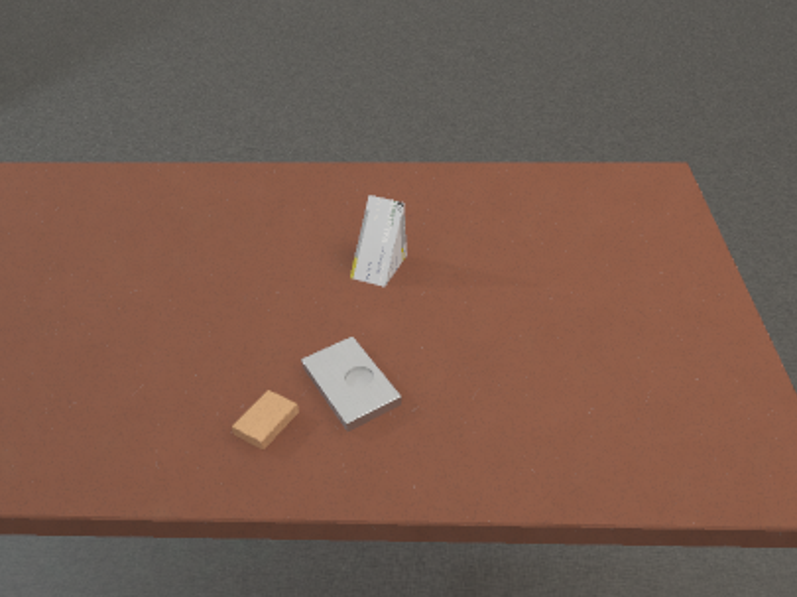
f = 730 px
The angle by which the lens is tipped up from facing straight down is 49 degrees.
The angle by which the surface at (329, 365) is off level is 0 degrees.
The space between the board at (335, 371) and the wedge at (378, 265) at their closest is 99 mm.
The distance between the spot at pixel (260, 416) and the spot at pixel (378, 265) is 244 mm.
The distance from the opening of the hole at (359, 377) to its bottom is 5 mm.
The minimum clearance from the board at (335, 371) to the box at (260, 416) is 28 mm.
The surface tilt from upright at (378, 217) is 39 degrees.
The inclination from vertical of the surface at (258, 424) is 89 degrees.
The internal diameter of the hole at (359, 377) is 30 mm.
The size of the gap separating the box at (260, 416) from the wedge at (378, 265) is 197 mm.
